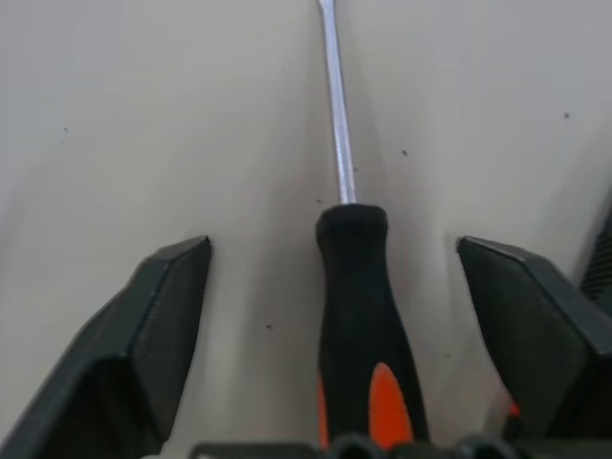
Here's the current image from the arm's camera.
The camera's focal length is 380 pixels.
**Question:** What's the range from the camera to the point at 520,293? Tell me briefly.
**Answer:** 7 centimeters or so.

**Question:** In the actual world, the point at 365,346 is how far from the point at 520,293? Tell me briefly.
**Answer:** It comes to 3 centimeters.

**Question:** Can you tell how far the point at 447,277 is from the camera? Tell me briefly.
**Answer:** About 11 centimeters.

**Question:** quick check: the point at 229,294 or the point at 501,260 closer to cam? Tell me briefly.
**Answer:** The point at 501,260 is closest.

**Question:** Range to the point at 394,316? Tell me briefly.
**Answer:** Approximately 9 centimeters.

**Question:** Which one is closer to the lens, the point at 365,346 or the point at 409,44, in this image? Tell me briefly.
**Answer:** It's the point at 365,346.

